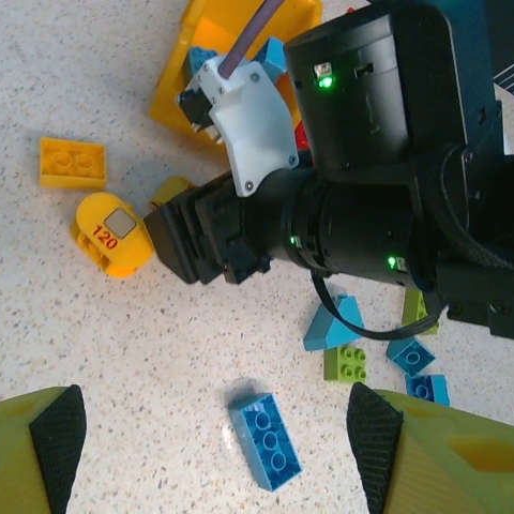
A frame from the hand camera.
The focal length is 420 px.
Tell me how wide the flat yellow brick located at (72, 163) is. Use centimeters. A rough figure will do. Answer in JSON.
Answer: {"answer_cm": 5}
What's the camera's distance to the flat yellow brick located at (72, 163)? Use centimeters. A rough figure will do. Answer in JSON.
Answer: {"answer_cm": 32}
